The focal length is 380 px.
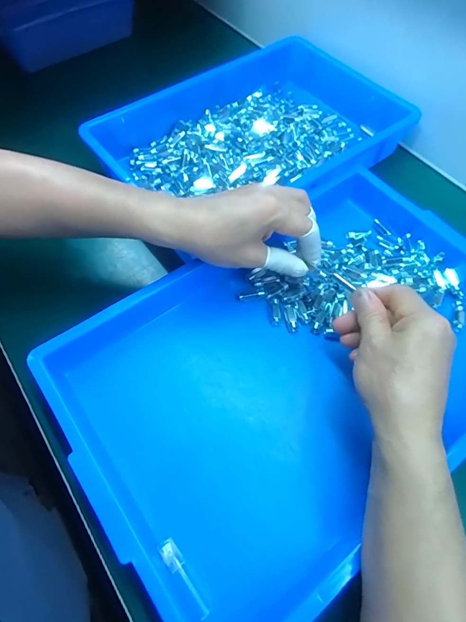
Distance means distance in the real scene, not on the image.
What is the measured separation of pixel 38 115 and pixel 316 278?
605 mm

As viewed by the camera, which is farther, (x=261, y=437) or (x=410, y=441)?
(x=261, y=437)

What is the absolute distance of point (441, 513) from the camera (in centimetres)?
23.1

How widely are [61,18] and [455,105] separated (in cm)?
57.5

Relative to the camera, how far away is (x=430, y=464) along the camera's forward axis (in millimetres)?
242

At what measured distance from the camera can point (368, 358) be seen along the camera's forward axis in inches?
11.21

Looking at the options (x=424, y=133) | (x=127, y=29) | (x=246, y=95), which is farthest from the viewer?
(x=127, y=29)

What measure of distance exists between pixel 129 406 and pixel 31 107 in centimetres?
60.6

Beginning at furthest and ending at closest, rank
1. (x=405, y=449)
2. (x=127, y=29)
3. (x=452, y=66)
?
(x=127, y=29), (x=452, y=66), (x=405, y=449)

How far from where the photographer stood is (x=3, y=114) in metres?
0.666

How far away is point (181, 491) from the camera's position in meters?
0.318

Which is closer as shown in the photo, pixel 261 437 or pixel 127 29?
pixel 261 437

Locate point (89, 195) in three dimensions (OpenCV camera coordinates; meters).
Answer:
(-0.119, -0.096, 0.315)

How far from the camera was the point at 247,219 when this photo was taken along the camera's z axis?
317mm

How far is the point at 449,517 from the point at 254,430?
16.1 cm

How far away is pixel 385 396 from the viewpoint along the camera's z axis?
263 millimetres

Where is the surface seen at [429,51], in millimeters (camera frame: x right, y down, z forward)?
(240, -317, 464)

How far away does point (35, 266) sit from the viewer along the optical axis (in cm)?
40.1

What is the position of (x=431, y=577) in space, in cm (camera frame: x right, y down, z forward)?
(11.5, 15.3, 21.9)

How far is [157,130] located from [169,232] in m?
0.276

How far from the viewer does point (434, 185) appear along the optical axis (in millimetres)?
525

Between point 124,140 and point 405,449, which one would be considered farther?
point 124,140

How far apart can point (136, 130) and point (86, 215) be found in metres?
0.237
